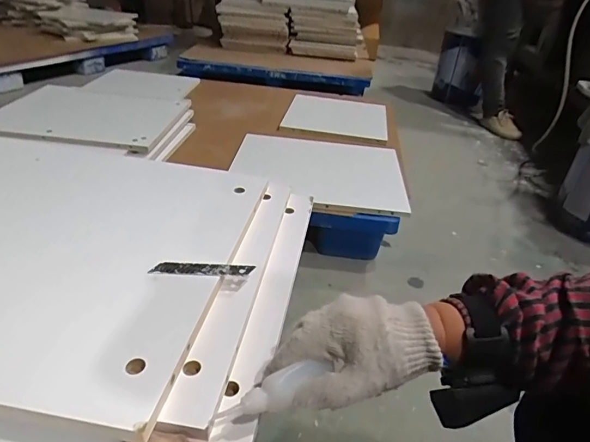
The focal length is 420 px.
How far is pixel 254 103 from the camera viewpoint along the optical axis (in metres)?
1.681

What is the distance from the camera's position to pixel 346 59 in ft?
8.455

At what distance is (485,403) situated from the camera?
1.121ft

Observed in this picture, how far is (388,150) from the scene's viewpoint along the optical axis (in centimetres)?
137.9

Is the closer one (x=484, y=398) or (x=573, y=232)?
(x=484, y=398)

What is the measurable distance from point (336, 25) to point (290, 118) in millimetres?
854

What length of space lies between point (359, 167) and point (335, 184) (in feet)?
0.452

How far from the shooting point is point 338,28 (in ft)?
8.073

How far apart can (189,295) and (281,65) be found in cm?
232.0

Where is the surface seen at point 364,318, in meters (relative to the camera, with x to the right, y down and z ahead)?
(0.054, 0.076, 0.329)

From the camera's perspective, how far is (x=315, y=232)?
1.094 metres

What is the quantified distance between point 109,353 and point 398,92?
256.3 centimetres

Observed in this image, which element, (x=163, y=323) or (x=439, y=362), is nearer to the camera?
(x=439, y=362)

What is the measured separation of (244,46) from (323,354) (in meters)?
2.594

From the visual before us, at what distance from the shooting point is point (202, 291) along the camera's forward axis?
0.409m

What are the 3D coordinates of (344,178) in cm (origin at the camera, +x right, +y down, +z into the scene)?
(18.1, -15.4, 154.3)

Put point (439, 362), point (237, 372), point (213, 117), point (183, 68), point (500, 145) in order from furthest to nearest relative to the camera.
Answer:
point (183, 68) > point (500, 145) > point (213, 117) > point (237, 372) > point (439, 362)

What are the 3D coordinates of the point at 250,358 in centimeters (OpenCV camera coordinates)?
(-3.9, 12.2, 37.7)

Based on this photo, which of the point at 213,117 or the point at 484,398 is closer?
the point at 484,398

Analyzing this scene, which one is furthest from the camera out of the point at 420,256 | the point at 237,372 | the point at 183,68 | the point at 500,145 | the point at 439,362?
the point at 183,68

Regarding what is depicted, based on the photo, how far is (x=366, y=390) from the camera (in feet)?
1.022

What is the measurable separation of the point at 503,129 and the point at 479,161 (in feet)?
1.270

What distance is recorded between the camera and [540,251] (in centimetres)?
123.8
